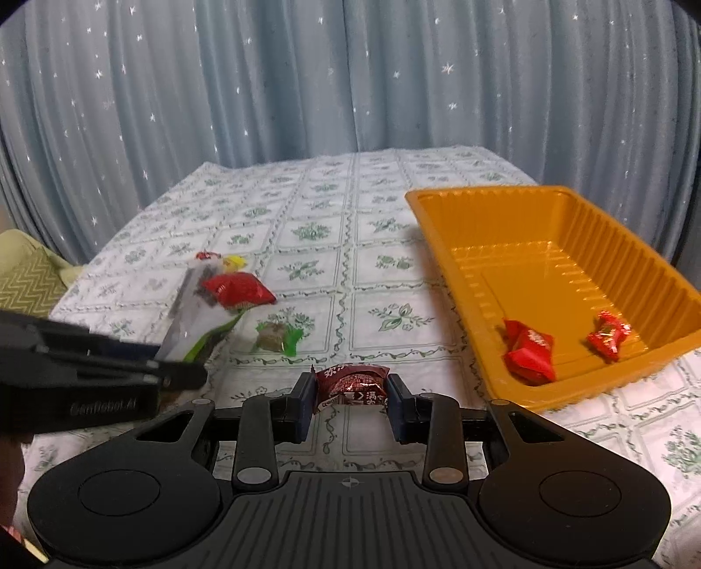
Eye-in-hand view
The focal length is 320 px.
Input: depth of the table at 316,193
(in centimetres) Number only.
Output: 53.1
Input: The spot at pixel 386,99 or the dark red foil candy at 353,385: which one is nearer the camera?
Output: dark red foil candy at 353,385
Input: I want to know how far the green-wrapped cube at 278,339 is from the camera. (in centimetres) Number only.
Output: 26.7
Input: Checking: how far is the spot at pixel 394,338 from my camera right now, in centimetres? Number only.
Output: 25.4
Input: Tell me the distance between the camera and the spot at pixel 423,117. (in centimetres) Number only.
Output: 75.0
